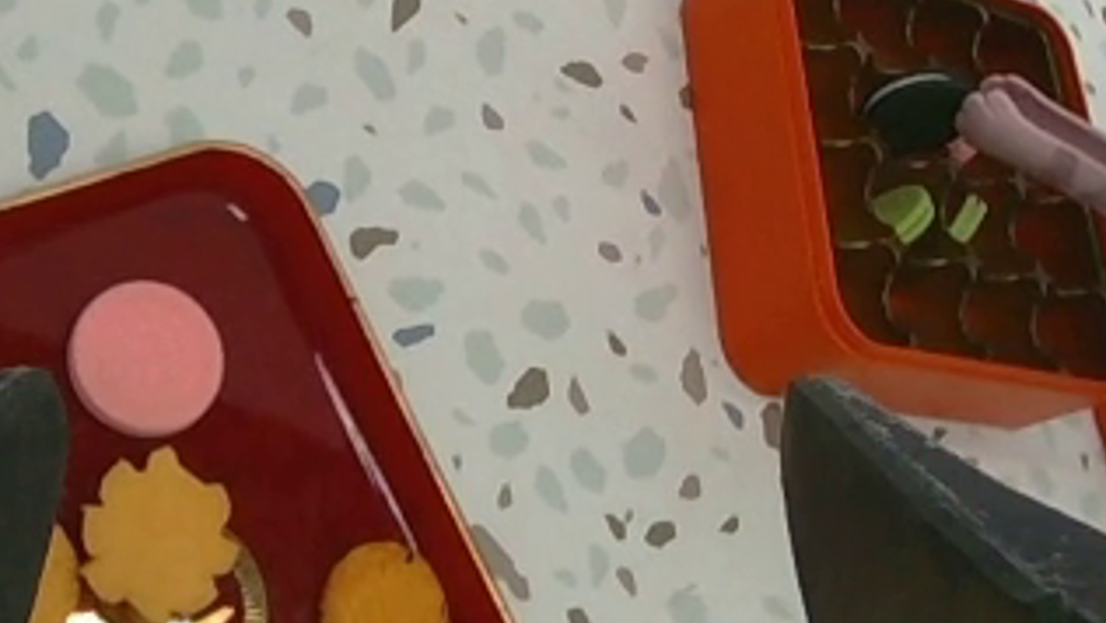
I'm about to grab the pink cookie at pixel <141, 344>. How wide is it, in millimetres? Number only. 43
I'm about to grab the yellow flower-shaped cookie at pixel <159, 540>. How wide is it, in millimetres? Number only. 37
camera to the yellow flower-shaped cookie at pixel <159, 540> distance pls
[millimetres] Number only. 360
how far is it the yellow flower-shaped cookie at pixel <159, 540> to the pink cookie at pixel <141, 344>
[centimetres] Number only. 6
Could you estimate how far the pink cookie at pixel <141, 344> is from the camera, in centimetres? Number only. 39
